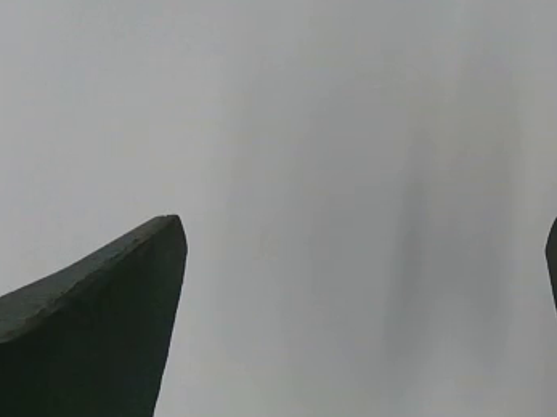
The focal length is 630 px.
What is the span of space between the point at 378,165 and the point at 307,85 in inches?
2.64

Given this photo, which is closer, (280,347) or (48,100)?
(280,347)

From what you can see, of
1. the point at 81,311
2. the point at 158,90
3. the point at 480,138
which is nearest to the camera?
the point at 81,311

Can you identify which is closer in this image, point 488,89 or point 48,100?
point 488,89

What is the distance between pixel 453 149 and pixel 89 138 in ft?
0.77

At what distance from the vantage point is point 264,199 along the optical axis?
1.203 feet

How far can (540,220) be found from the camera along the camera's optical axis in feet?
0.98

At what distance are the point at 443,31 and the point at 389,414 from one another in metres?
0.21

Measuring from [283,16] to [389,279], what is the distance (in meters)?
0.17

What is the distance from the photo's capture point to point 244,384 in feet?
1.14

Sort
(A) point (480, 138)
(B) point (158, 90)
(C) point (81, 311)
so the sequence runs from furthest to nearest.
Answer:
1. (B) point (158, 90)
2. (A) point (480, 138)
3. (C) point (81, 311)

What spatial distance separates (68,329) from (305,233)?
25.8cm

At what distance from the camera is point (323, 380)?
0.33 metres

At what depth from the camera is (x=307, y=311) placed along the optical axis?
34.4cm

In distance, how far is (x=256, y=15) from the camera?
1.278 feet

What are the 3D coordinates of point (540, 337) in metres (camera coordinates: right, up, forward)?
(0.131, -0.063, 0.292)

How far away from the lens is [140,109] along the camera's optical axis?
0.41m

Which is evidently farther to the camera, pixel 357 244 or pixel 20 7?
pixel 20 7

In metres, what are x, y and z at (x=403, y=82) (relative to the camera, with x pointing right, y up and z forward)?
(0.073, 0.073, 0.344)

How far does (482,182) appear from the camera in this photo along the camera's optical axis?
0.32 meters

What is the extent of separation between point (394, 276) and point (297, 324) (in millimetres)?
60

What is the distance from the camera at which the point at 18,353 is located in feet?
0.29

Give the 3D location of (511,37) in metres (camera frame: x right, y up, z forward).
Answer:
(0.129, 0.095, 0.326)
